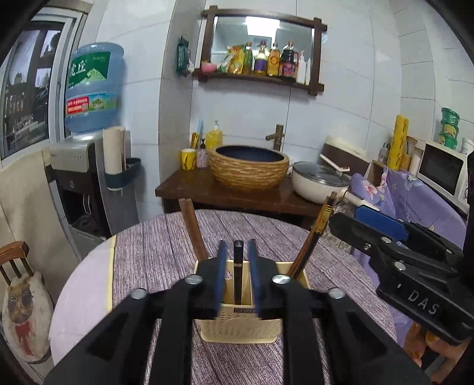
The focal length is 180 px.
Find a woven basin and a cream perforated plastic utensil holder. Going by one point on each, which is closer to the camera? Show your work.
Woven basin: at (242, 167), depth ~ 70.2 cm
Cream perforated plastic utensil holder: at (237, 324), depth ~ 19.4 cm
Depths: 19.4 < 70.2
Closer: cream perforated plastic utensil holder
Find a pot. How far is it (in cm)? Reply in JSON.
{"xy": [315, 182], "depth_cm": 67.7}
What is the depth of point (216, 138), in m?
1.011
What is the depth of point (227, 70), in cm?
81.3
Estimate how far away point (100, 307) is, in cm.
23.6
